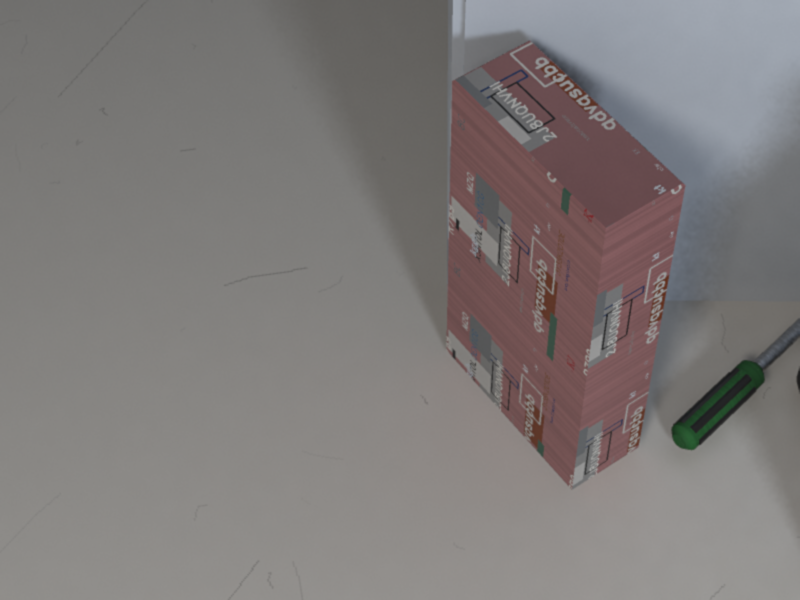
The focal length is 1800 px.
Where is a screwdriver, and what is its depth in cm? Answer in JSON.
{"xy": [729, 394], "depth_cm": 78.3}
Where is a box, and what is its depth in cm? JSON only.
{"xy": [556, 259], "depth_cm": 67.6}
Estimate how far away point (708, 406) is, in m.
0.78
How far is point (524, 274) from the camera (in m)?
0.71
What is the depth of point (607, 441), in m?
0.76
